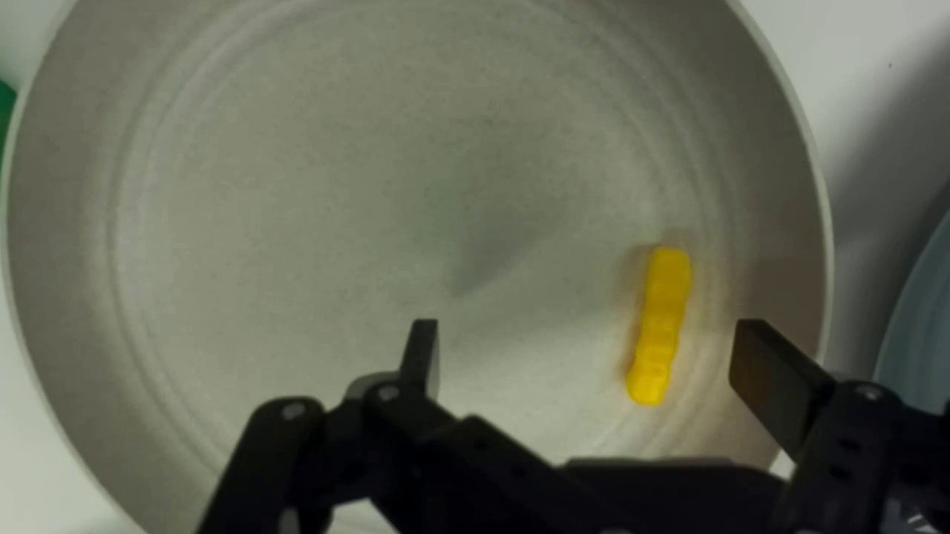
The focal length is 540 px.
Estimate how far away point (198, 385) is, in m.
0.211
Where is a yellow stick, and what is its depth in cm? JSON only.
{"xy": [660, 327], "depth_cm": 17.8}
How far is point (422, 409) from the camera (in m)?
0.110
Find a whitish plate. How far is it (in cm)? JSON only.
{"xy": [297, 186], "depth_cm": 19.0}
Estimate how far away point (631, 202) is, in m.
0.179
